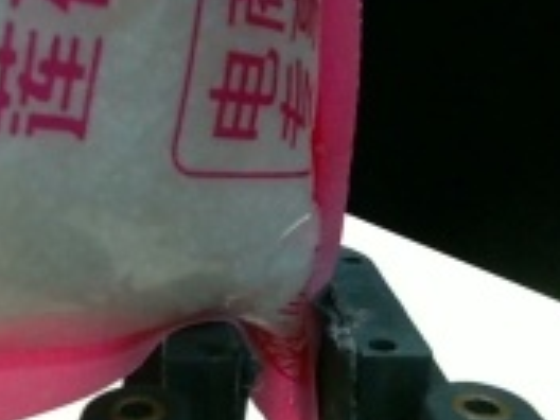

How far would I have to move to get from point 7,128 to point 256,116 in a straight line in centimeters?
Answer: 2.7 cm
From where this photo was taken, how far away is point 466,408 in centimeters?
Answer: 7.4 cm
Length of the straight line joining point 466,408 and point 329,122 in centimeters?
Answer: 3.7 cm
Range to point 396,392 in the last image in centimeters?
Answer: 7.7 cm
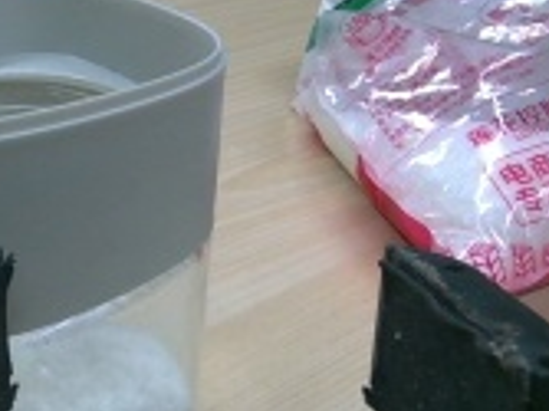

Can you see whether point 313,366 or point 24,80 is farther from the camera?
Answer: point 313,366
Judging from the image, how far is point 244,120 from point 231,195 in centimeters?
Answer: 8.0 cm
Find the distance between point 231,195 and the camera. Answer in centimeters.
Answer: 29.7 cm
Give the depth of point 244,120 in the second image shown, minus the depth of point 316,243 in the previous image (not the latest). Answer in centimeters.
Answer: 27.9 cm
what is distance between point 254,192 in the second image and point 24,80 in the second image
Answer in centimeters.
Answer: 15.6 cm
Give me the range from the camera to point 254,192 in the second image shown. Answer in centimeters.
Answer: 30.1 cm
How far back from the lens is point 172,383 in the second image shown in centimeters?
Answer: 15.0 cm
